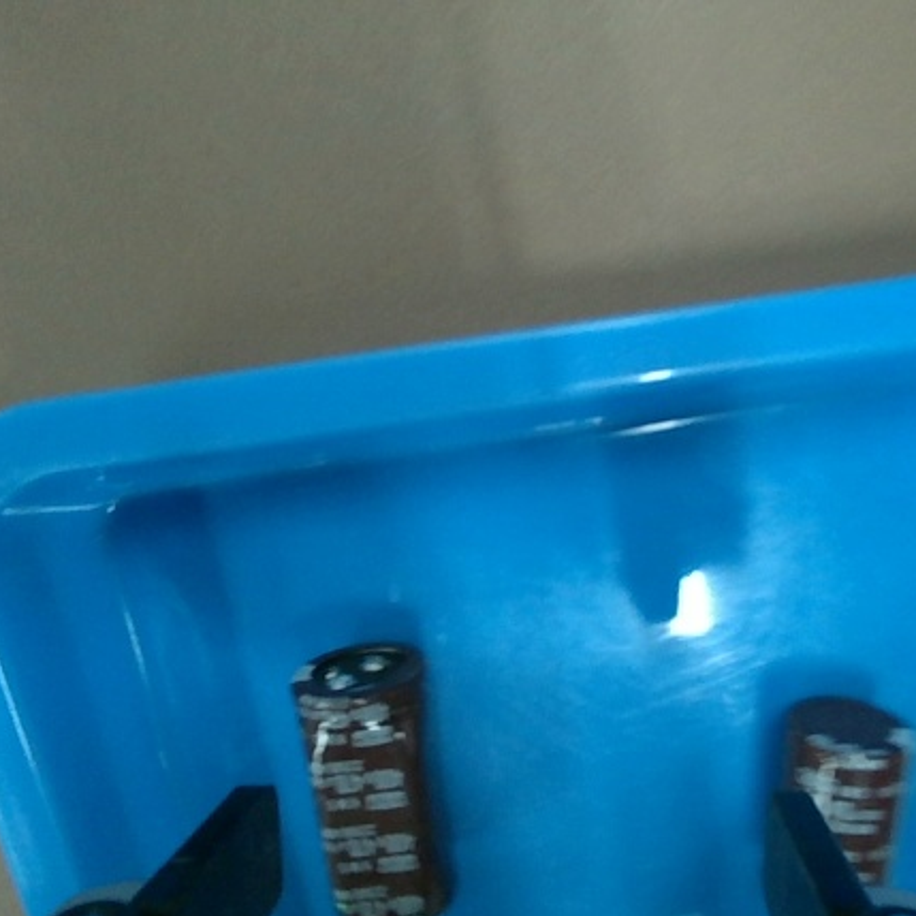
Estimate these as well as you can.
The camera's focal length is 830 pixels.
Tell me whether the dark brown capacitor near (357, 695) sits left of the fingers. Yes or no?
Yes

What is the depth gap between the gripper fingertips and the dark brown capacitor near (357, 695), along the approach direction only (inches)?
0.4 inches

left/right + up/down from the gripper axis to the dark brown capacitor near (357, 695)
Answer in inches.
Left by 1.4 inches, then up by 1.0 inches

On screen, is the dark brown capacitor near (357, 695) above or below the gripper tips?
Above

